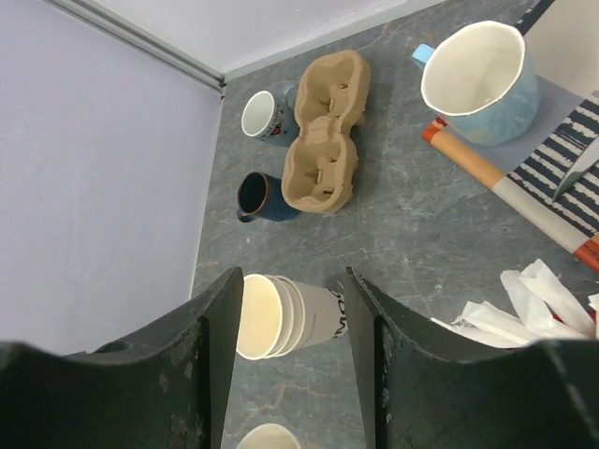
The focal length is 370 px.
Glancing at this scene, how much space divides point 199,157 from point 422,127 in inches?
20.30

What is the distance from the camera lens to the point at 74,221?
63.3cm

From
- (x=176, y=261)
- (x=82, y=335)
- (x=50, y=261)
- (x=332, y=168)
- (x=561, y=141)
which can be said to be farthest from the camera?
(x=176, y=261)

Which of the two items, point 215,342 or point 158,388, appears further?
point 215,342

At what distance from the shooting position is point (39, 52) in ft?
1.921

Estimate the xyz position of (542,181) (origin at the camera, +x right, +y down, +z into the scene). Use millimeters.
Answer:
(237, -43, 351)

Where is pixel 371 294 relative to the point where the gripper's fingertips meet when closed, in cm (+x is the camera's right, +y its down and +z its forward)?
(2.4, 0.0, -3.7)

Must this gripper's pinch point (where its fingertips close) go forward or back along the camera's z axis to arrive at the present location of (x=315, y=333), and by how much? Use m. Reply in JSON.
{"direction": "forward", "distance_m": 0.263}

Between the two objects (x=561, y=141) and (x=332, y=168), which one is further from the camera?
(x=332, y=168)

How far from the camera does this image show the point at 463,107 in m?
0.360

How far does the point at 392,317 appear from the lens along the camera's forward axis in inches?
3.64

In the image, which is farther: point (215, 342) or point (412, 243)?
point (412, 243)

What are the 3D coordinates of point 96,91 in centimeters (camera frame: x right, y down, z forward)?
(-36.1, -24.1, 65.0)

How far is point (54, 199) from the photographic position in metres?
0.610

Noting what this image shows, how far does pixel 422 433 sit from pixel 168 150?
0.772 metres

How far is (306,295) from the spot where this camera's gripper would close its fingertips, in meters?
0.262

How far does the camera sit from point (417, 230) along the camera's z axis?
1.416 feet

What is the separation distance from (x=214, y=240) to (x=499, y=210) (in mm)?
492

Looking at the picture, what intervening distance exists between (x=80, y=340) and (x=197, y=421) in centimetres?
69.3

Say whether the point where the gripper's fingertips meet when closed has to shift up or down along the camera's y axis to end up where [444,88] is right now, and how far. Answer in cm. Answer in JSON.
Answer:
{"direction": "up", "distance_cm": 14.8}

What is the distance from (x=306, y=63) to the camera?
61.2cm

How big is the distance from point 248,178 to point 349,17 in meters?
0.294

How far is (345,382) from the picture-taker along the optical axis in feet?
1.511

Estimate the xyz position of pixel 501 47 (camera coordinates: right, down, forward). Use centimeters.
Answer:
(17.6, -15.4, 31.3)

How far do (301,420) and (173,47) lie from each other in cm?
71.0

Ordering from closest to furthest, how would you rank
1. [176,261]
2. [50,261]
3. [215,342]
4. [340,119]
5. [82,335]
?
[215,342] < [340,119] < [50,261] < [82,335] < [176,261]

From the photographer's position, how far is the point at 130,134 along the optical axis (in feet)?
2.287
